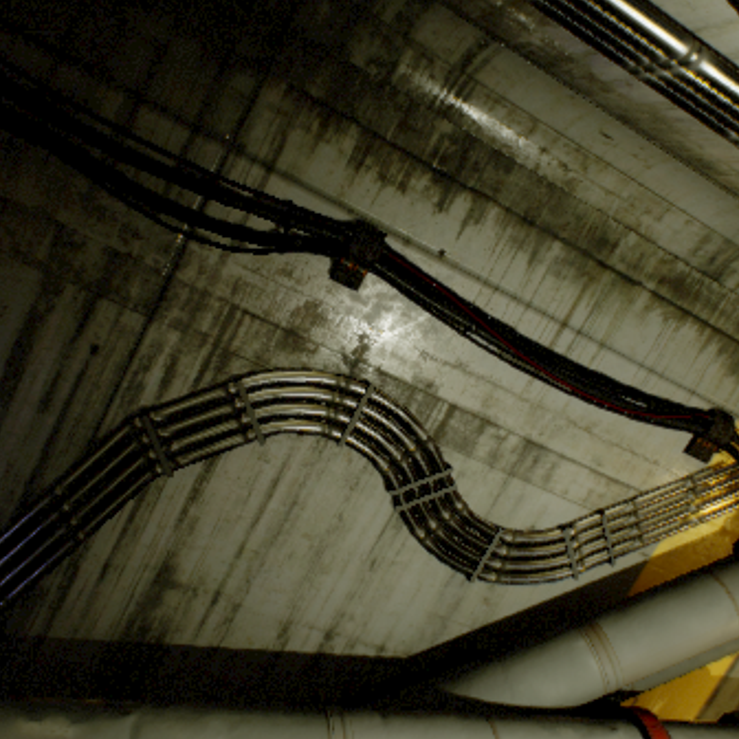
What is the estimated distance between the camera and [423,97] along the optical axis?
4.12 metres

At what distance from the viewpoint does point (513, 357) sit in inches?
186

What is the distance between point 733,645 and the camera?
5450 mm

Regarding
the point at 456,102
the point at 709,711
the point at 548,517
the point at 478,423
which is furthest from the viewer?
the point at 709,711

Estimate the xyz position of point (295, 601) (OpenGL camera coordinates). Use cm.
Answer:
(-52, -162, -497)

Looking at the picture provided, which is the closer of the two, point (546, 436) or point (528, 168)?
point (528, 168)

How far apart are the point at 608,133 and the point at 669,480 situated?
267cm

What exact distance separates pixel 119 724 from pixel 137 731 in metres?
0.10

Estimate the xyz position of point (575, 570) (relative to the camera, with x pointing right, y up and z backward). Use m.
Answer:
(1.52, -1.48, -5.29)

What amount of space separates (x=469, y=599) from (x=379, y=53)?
12.5 ft

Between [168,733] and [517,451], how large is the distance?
2.79 metres

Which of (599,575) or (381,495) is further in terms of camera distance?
(599,575)

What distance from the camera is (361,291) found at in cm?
440

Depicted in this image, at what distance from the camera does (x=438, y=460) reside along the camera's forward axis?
4.78 meters

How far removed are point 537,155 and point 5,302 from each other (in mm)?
3292

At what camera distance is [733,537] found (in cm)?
566

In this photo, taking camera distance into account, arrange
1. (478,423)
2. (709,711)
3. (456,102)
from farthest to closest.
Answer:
(709,711) > (478,423) > (456,102)

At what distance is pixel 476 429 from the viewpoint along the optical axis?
192 inches

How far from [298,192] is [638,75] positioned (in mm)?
1970

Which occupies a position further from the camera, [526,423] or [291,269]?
[526,423]

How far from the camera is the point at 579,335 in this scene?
15.8 ft

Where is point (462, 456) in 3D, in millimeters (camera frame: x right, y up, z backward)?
(647, -596, -4912)

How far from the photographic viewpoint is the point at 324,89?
400 centimetres
